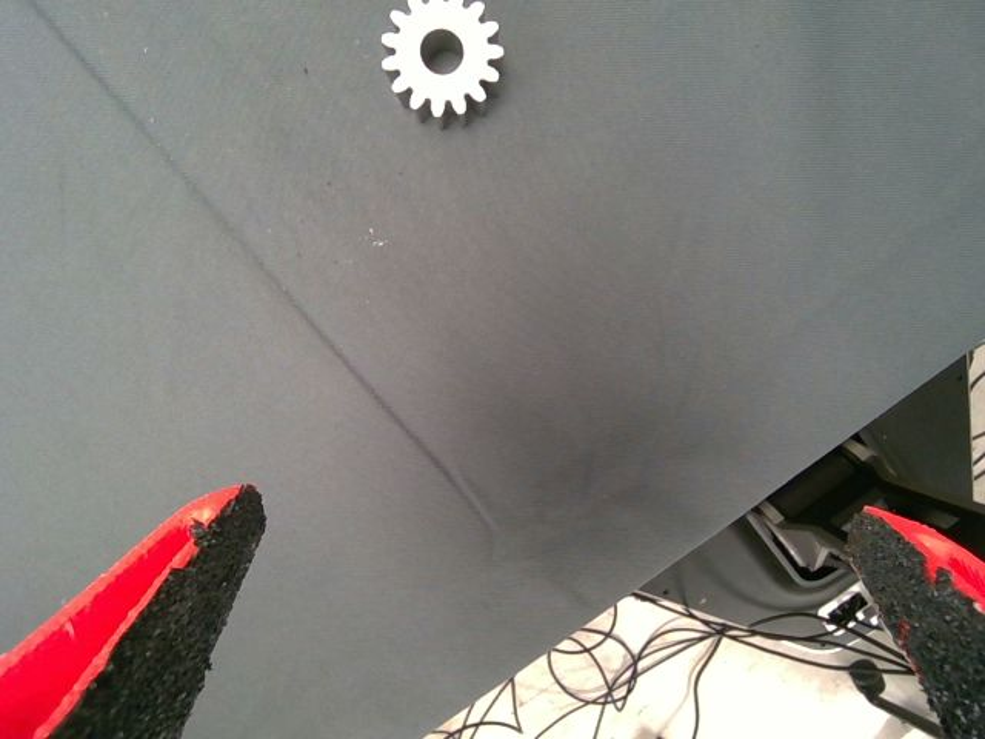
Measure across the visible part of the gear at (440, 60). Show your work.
Physical size: about 4.0 cm
Edges: (383, 60), (499, 60)
Size in pixels = 499 - 383 = 116 px
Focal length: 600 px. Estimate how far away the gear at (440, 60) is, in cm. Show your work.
Distance = focal length * physical size / size in pixels = 600 * 4.0 / 116 = 20.7 cm
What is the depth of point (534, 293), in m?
0.245
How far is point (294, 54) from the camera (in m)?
0.224
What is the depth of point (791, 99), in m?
0.233
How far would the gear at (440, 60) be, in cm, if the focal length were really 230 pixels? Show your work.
Distance = focal length * physical size / size in pixels = 230 * 4.0 / 116 = 7.9 cm
